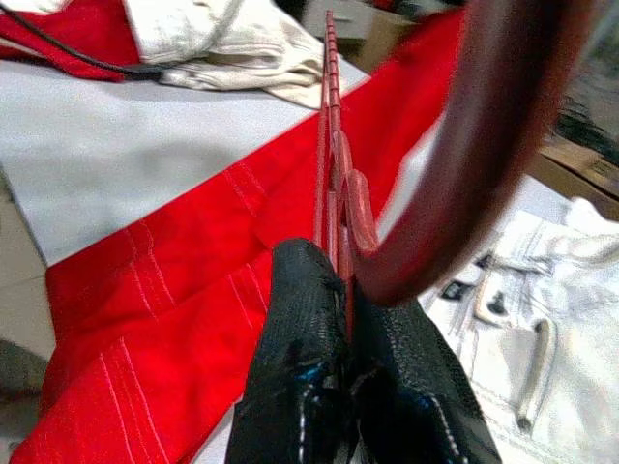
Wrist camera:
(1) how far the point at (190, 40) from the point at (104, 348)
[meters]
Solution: 0.448
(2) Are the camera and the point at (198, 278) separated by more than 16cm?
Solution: Yes
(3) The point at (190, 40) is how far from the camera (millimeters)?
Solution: 536
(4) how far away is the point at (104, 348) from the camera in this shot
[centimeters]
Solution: 23.7
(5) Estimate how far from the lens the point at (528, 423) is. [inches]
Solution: 9.3
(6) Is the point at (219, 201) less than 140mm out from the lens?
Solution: No
